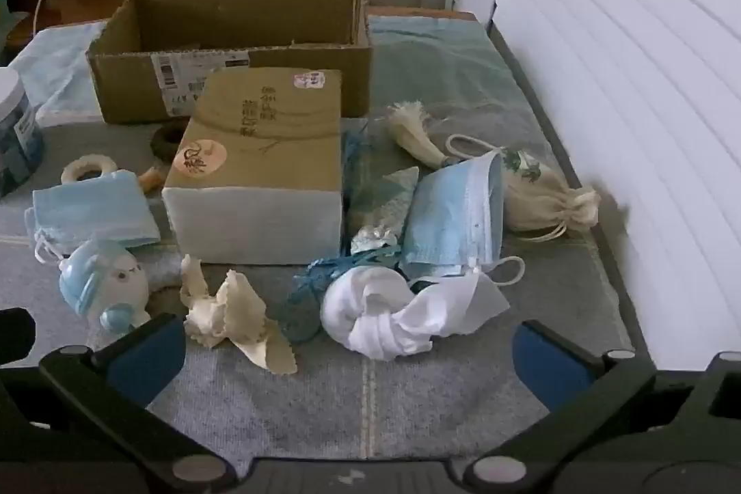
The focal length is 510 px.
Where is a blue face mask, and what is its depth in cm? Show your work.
Position in the image: (454, 217)
Opposite edges: (407, 214), (503, 214)
Size in pixels = 503 - 407 = 96 px
Physical size ≈ 5.3 cm
Depth = focal length · physical size / size in pixels = 510 · 5.3 / 96 = 28.2 cm
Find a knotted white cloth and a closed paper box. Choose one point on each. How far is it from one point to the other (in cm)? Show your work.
Knotted white cloth: pixel (396, 313), depth ≈ 23.5 cm
Closed paper box: pixel (260, 173), depth ≈ 25.7 cm
Difference in the image plane ≈ 9.6 cm
Depth difference = 25.7 - 23.5 = 2.2 cm
Straight-line distance = √(difference in the image plane² + depth difference²) = √(9.6² + 2.2²) = 9.8 cm
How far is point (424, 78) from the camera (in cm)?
44.3
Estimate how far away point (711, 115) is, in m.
0.209
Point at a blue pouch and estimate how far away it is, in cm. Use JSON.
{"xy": [96, 210], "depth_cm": 28.0}
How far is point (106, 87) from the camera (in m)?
0.357
